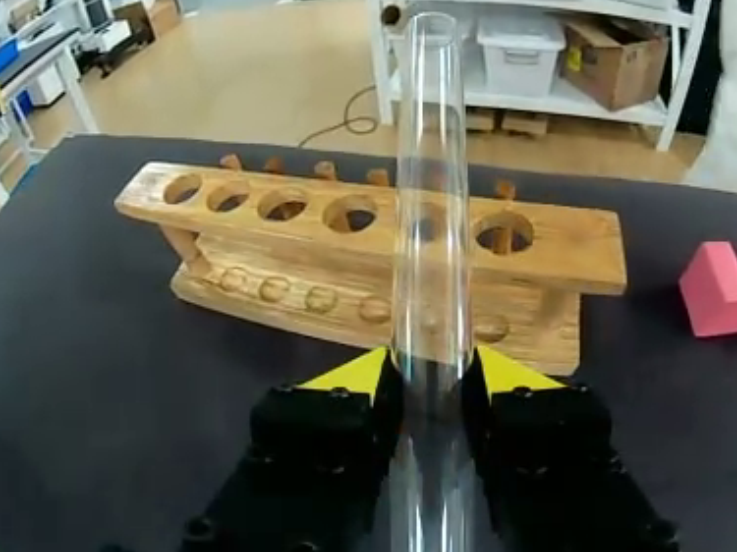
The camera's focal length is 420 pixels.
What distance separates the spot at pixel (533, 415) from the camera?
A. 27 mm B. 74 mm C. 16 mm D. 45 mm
B
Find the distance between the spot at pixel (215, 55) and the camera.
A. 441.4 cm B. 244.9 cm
B
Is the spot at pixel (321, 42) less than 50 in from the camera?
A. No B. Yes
A
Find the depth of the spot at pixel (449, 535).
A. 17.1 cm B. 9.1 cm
B
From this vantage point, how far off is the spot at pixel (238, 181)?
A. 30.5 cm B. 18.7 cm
B
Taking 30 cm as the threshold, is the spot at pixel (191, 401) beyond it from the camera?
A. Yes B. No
B
